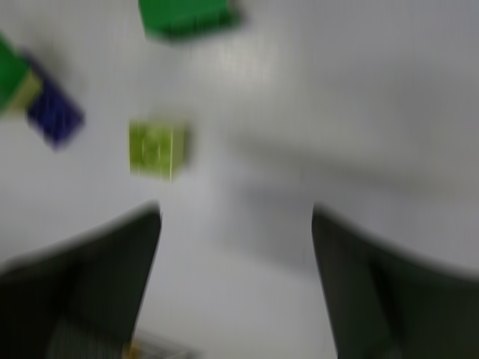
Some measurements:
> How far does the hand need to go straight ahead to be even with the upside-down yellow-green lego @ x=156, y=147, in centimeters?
Roughly 6.1 cm.
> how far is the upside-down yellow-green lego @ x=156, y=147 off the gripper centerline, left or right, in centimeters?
Left: 5.5 cm.
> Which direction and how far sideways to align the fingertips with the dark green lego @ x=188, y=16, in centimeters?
Left: 2.5 cm.
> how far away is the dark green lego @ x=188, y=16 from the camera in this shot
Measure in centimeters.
Roughly 15.2 cm.
